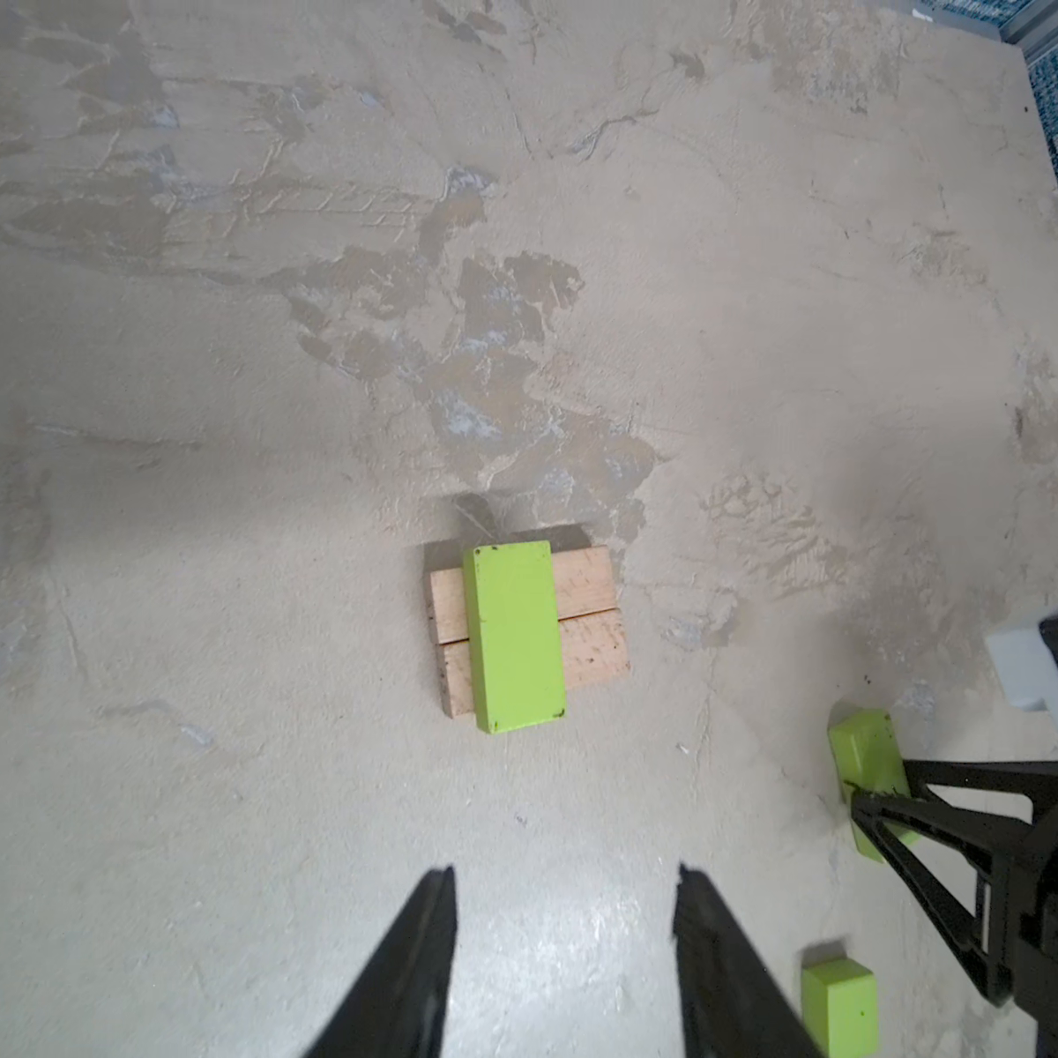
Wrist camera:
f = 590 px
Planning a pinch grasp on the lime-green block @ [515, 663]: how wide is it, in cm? 3.2 centimetres.
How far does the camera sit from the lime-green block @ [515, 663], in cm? 20.8 centimetres.
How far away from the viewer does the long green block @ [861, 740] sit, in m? 0.292 metres.
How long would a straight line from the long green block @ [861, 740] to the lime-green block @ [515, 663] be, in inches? 7.6 inches.
